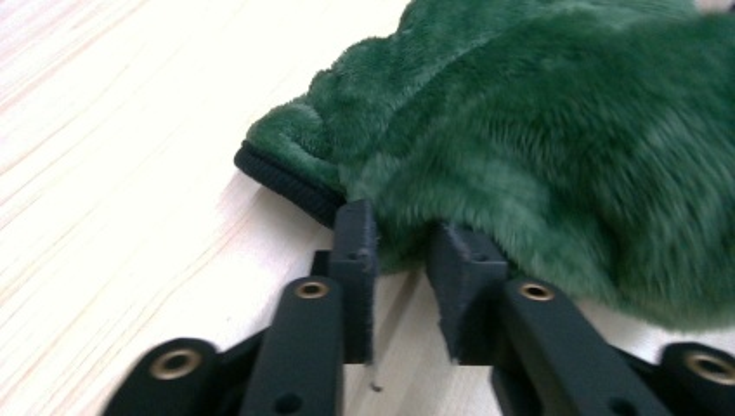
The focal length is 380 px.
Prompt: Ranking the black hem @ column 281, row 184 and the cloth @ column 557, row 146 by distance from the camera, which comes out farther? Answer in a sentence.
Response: Comparing how far the black hem @ column 281, row 184 and the cloth @ column 557, row 146 are from the camera, the farther is the black hem.

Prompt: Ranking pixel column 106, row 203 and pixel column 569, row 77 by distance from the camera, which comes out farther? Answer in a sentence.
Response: Comparing how far pixel column 106, row 203 and pixel column 569, row 77 are from the camera, the farther is pixel column 106, row 203.

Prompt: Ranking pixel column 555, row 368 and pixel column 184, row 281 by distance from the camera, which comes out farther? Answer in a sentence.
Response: Comparing how far pixel column 555, row 368 and pixel column 184, row 281 are from the camera, the farther is pixel column 184, row 281.

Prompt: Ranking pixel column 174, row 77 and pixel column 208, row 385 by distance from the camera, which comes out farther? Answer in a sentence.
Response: Comparing how far pixel column 174, row 77 and pixel column 208, row 385 are from the camera, the farther is pixel column 174, row 77.

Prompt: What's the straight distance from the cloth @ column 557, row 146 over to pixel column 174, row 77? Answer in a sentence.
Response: The distance from the cloth @ column 557, row 146 to pixel column 174, row 77 is 18.8 cm.

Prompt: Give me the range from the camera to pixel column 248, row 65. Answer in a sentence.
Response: From where the picture was taken, pixel column 248, row 65 is about 19.7 cm away.

